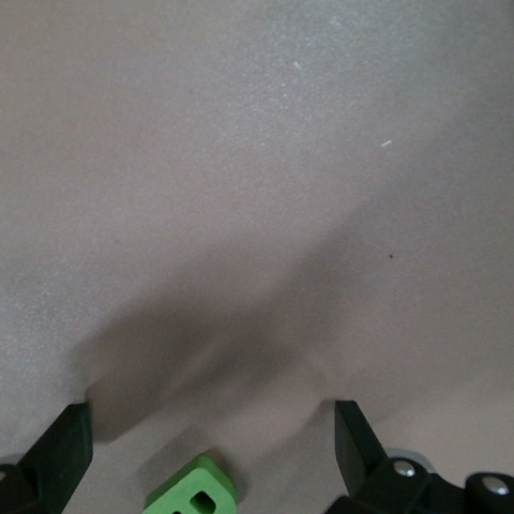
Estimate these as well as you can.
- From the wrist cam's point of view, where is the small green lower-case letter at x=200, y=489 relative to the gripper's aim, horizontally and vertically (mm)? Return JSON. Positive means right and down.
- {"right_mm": -3, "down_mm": 21}
